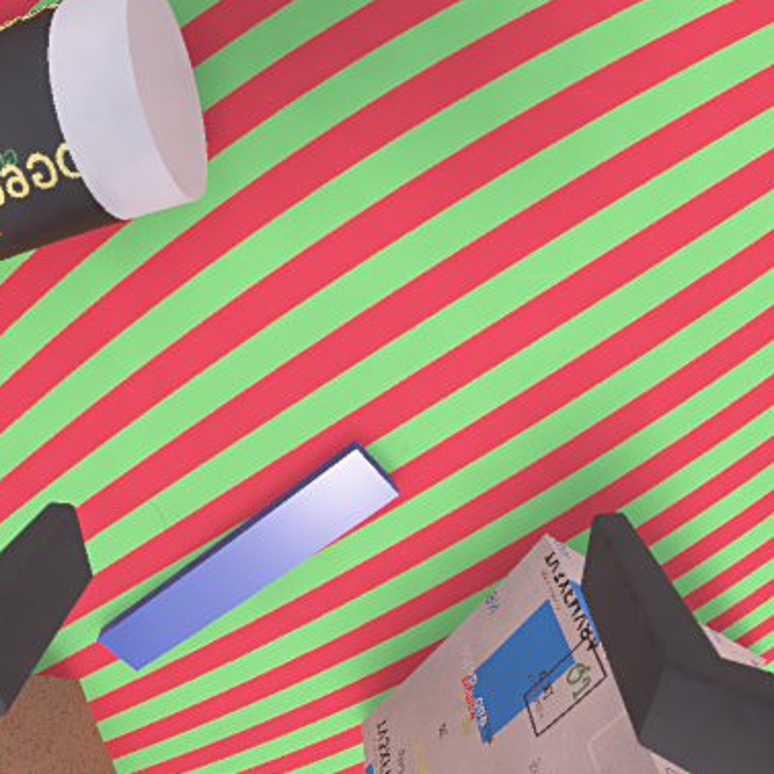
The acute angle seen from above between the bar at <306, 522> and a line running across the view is 38°.
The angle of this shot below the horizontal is 69°.
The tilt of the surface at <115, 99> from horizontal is 8°.
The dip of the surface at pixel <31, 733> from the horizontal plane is 90°.
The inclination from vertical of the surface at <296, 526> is 90°.
